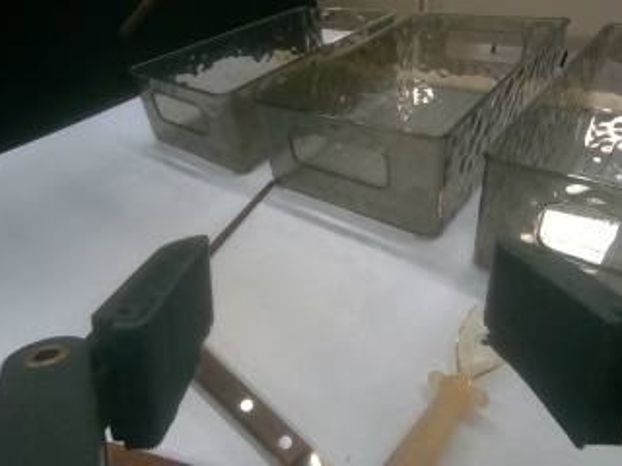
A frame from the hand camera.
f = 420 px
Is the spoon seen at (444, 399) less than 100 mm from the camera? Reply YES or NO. NO
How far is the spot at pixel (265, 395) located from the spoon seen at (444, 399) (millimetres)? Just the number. 87
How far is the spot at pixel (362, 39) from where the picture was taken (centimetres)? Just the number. 40.0
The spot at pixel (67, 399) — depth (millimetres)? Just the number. 52
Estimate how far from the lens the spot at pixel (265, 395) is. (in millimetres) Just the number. 215
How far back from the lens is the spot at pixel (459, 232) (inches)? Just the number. 11.4
